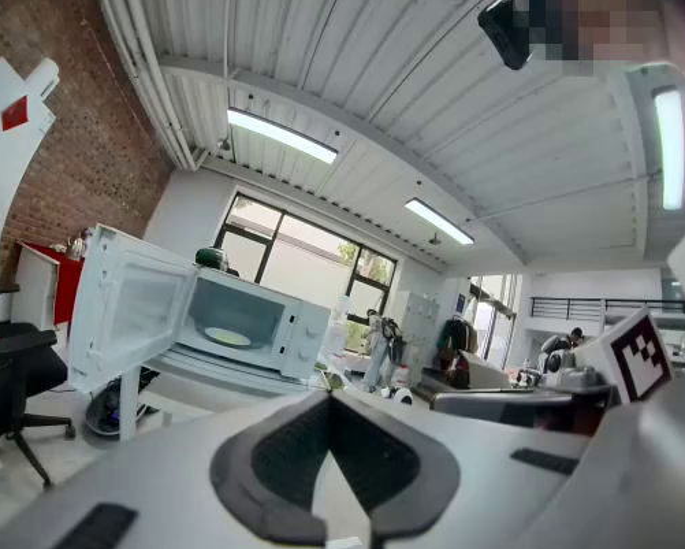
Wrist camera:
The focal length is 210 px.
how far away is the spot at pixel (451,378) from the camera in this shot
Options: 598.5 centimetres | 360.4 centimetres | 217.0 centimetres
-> 360.4 centimetres
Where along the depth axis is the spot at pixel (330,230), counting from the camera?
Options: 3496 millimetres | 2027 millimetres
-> 3496 millimetres
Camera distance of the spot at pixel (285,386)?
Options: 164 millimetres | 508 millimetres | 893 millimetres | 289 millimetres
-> 508 millimetres
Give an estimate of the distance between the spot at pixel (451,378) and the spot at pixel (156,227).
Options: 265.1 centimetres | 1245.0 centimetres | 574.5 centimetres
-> 574.5 centimetres
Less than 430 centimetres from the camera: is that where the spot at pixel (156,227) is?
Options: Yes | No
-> Yes
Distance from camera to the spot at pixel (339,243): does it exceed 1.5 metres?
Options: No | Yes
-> Yes
